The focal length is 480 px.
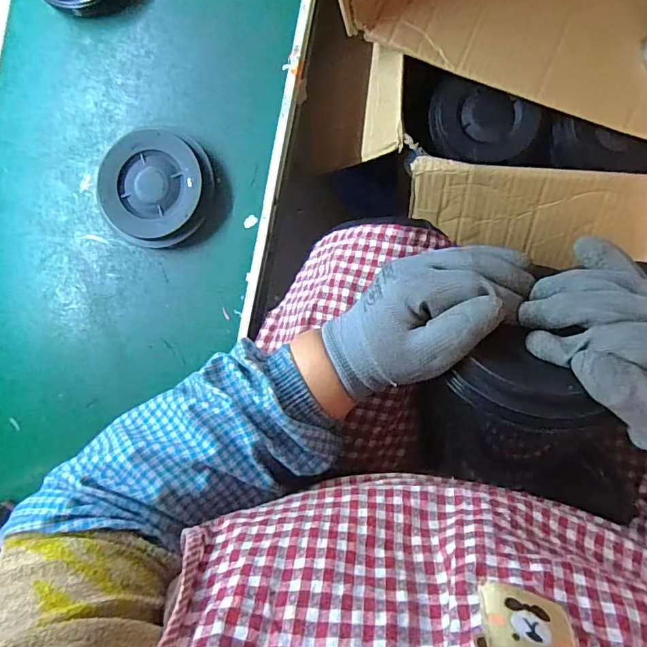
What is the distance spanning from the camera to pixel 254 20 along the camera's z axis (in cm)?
49.4

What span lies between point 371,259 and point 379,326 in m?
0.092

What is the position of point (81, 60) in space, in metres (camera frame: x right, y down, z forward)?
(-0.263, -0.288, 0.511)

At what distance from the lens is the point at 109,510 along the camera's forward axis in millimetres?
279

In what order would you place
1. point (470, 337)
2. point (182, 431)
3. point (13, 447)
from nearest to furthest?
1. point (470, 337)
2. point (182, 431)
3. point (13, 447)

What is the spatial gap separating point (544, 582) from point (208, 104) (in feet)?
1.623

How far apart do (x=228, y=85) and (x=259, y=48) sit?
0.169ft

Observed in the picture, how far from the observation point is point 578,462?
1.100 feet

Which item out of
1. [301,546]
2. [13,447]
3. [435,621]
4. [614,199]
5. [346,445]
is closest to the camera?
[435,621]

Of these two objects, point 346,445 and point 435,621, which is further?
point 346,445

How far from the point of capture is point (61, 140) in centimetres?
51.4

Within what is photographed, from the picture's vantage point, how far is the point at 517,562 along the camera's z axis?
0.732ft

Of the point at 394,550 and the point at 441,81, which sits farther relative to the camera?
the point at 441,81

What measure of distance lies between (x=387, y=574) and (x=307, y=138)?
0.554 meters

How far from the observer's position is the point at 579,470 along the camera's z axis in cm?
33.5

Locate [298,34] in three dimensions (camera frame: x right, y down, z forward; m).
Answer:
(-0.026, -0.297, 0.478)

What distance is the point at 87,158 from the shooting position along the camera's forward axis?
20.09 inches

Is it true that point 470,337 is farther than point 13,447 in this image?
No

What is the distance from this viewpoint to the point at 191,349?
0.510m

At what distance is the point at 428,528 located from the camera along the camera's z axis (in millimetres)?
259

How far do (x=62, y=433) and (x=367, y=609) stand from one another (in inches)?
16.85

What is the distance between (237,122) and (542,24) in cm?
33.1

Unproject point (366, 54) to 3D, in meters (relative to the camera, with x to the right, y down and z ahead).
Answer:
(0.049, -0.310, 0.535)
